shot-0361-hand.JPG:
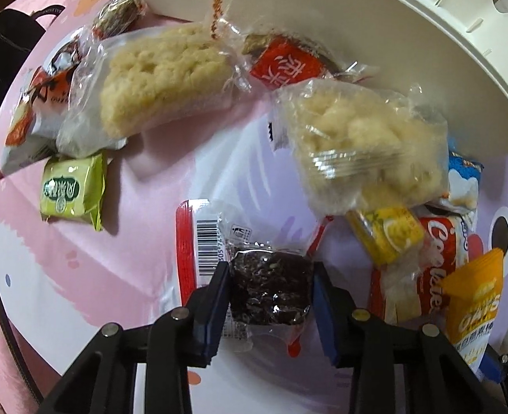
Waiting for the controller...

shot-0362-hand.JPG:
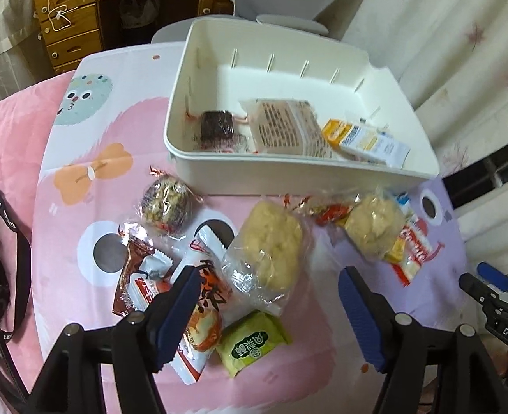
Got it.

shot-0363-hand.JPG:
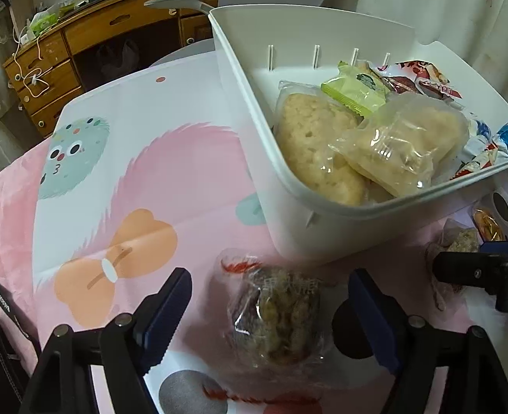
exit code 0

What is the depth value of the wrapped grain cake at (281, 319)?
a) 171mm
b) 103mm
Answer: b)
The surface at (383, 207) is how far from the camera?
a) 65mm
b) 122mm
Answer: a)
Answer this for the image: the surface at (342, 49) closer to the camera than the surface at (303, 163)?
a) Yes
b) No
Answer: b)
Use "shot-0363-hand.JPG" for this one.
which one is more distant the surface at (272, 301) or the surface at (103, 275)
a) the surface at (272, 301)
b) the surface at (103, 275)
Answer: b)
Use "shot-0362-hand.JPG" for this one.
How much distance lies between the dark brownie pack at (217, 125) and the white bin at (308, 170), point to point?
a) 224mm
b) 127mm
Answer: b)
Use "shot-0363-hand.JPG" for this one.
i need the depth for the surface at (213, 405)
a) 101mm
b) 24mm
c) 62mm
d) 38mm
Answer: a)
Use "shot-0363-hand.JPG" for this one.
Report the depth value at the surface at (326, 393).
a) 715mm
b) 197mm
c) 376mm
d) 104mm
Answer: d)
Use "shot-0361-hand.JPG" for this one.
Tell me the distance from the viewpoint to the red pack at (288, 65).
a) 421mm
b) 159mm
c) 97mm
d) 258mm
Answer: c)
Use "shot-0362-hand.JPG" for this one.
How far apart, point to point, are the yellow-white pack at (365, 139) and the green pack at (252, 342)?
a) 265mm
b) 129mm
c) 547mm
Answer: a)
